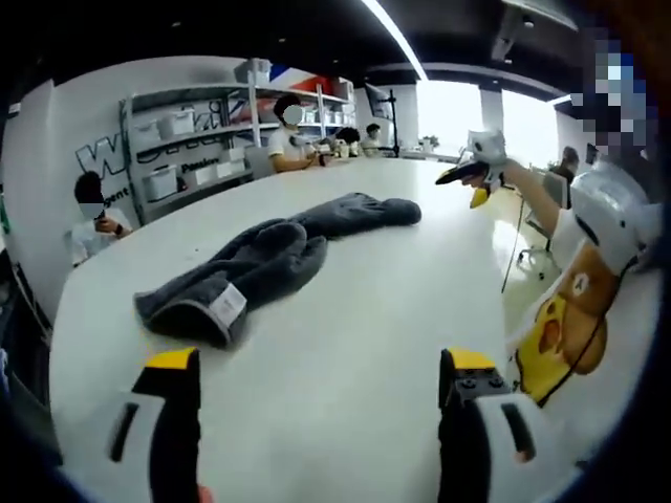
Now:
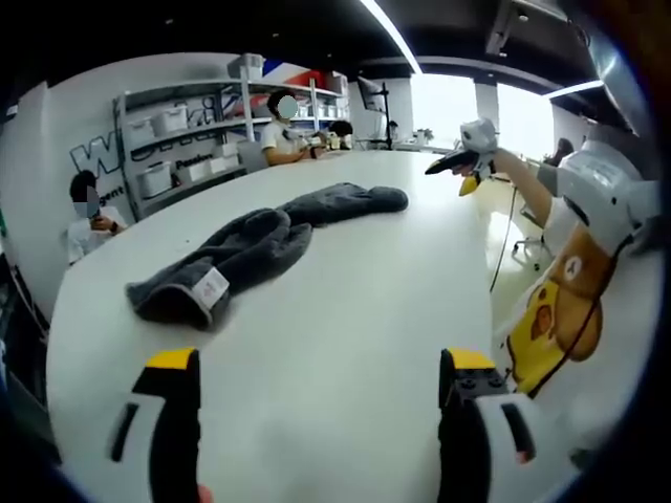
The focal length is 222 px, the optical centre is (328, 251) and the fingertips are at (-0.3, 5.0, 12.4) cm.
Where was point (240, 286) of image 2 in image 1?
[257, 303]
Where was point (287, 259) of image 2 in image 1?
[304, 274]
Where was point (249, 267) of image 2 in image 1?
[265, 283]
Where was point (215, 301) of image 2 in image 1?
[233, 320]
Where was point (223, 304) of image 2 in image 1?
[241, 322]
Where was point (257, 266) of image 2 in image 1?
[274, 282]
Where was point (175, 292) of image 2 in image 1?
[191, 309]
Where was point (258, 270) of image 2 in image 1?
[275, 286]
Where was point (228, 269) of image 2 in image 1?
[244, 286]
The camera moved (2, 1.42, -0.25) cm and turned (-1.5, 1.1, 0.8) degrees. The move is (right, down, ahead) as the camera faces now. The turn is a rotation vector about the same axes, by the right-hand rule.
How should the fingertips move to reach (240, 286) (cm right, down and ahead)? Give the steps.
Same point in image 1: (257, 303)
Lens distortion: too large to triangulate
Depth ≈ 28.7 cm
Right of the camera ≈ -12.2 cm
Down from the camera ≈ 4.9 cm
Offset = (right, down, depth) - fingertips = (-12.2, 4.9, 28.7) - (-0.3, 5.0, 12.4) = (-11.9, -0.1, 16.3) cm
Would closing now pinch that exact spot? no
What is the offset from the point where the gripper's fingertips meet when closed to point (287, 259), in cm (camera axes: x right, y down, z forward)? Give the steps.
Same point in image 1: (304, 274)
Lens distortion: small
Without the rotation = (304, 274) rotated by (1.5, -1.1, -0.8) degrees = (300, 269)
Shift in x = 300 - 287 = 13 px
Pixels from centre = 300 - 328 = -28 px
Depth = (focal length · move right - pixels from centre · move ahead) / shift = (222 · 2 - (-28) · (-0.25)) / 13 = (444 - 7) / 13 = 437 / 13 = 33.6 cm
Right of the camera = (x - centre x) · depth / focal length = (287 - 328) · 33.6 / 222 = -6.2 cm
Down from the camera = (y - centre y) · depth / focal length = (259 - 251) · 33.6 / 222 = 1.2 cm
Offset = (right, down, depth) - fingertips = (-6.2, 1.2, 33.6) - (-0.3, 5.0, 12.4) = (-5.9, -3.8, 21.2) cm
Would closing now pinch that exact spot? no
